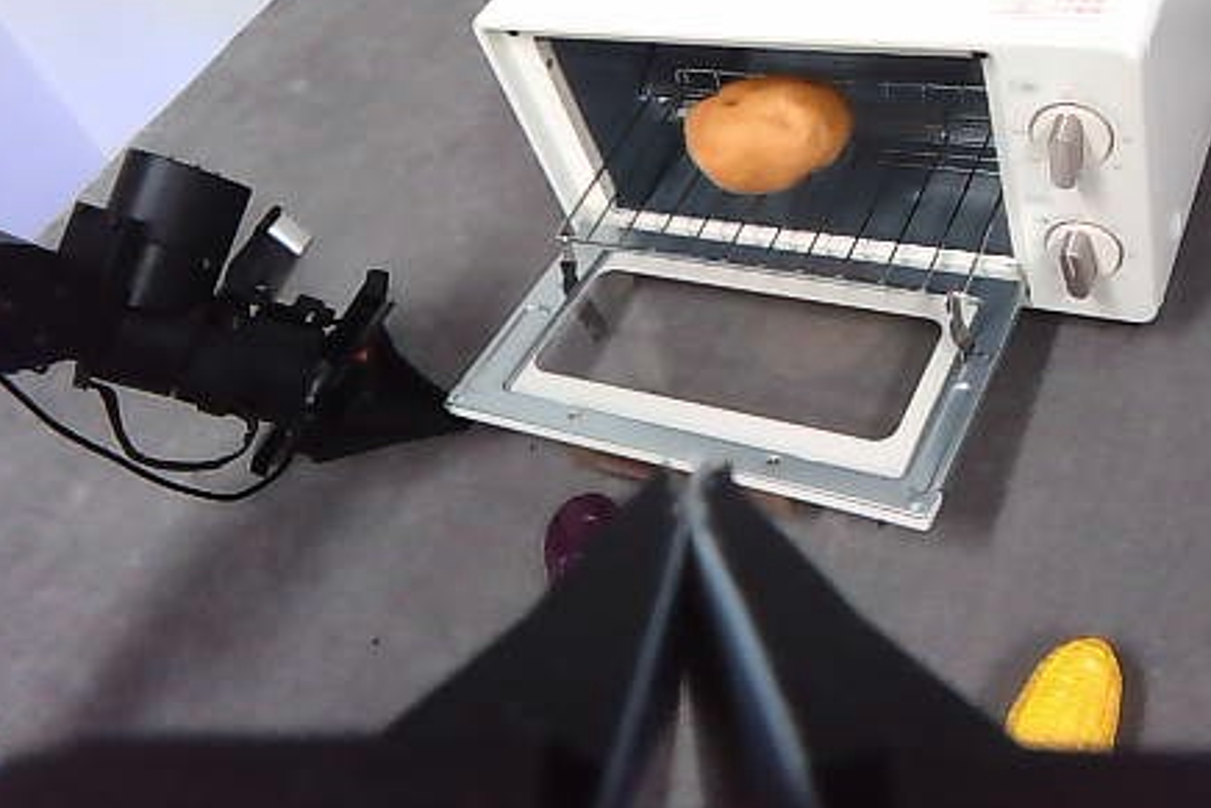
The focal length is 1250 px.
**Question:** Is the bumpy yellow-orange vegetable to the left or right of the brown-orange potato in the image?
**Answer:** Right.

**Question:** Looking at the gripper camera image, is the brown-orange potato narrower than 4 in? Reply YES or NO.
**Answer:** YES.

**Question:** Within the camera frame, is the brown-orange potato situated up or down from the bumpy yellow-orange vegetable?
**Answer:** Up.

